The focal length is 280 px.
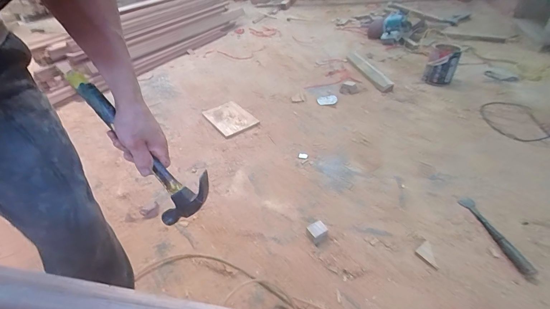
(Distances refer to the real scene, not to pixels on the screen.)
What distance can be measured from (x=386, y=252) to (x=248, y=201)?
20.46 inches

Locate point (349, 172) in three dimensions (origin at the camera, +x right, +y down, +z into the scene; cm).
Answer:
(31.1, 7.4, 115.2)

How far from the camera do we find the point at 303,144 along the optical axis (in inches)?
52.07

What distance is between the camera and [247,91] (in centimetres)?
181.3

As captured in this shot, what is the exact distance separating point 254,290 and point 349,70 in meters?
1.58

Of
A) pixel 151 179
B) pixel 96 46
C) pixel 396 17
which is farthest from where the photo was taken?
pixel 396 17

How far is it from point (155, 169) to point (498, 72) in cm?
174.1

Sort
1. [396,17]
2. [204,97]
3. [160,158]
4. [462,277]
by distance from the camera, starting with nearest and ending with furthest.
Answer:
[160,158]
[462,277]
[204,97]
[396,17]

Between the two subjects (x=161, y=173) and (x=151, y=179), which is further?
(x=151, y=179)

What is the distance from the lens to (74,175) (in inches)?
18.75

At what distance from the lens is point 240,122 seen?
146.9 centimetres

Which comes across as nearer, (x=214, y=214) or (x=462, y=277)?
(x=462, y=277)

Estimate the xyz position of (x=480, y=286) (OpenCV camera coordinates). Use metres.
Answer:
(0.572, 0.367, 0.769)

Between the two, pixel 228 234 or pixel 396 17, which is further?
pixel 396 17

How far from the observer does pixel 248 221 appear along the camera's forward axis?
101.4 cm

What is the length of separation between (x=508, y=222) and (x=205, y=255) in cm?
98.5

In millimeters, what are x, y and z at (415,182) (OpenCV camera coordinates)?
(537, 109, 1060)

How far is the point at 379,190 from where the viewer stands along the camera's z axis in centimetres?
108.0

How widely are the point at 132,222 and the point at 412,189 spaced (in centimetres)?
106.1

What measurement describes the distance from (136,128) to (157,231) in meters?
0.69

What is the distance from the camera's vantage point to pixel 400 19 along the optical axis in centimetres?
208.6

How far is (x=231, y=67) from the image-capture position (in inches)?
81.51

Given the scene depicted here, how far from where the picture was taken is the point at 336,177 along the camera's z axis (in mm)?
1144
